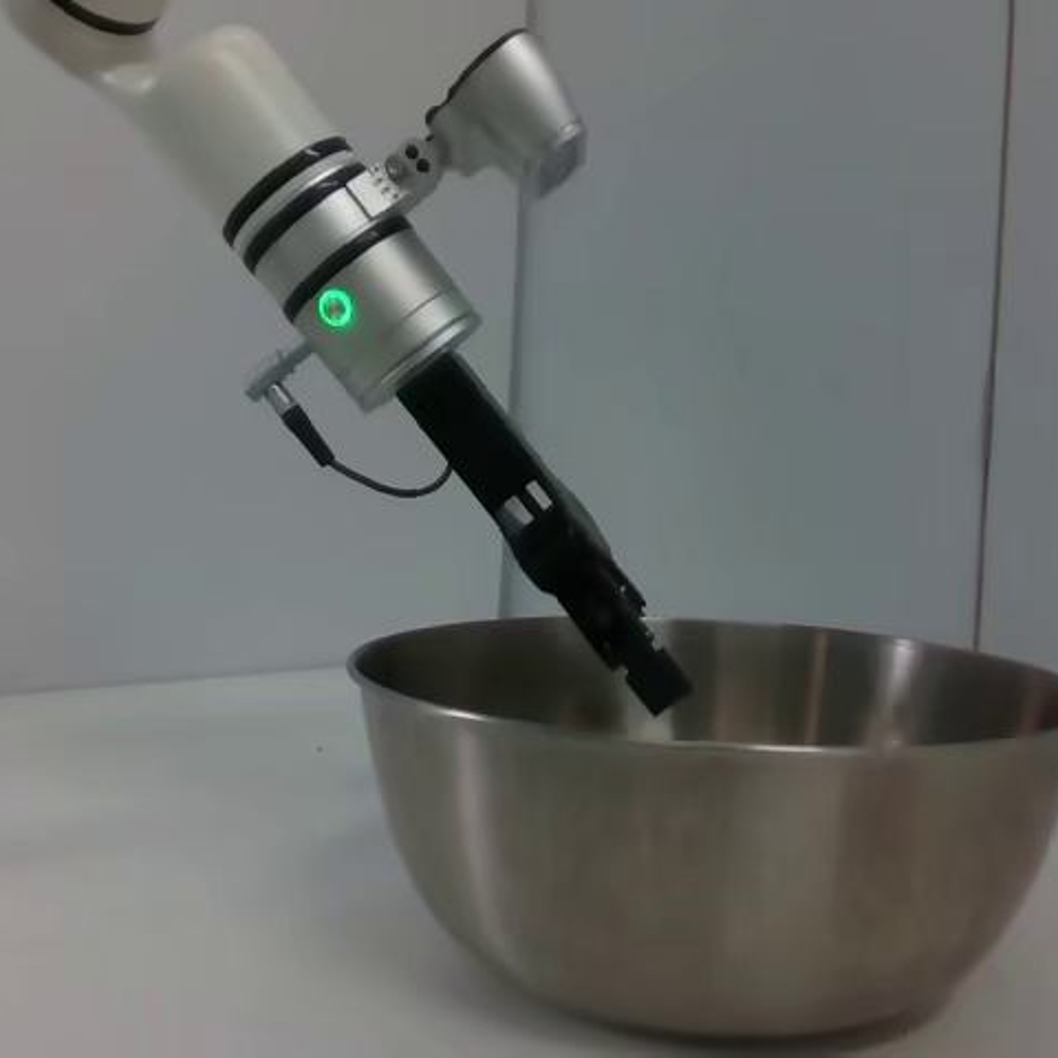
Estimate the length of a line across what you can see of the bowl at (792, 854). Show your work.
True span: about 18.8 cm
Opposite edges: (387, 812), (1046, 846)
Span in the image = sqrt((1046 - 387)^2 + (846 - 812)^2) = 660 px
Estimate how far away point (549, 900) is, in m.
0.363
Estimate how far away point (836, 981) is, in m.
0.356
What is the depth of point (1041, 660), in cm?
70.0
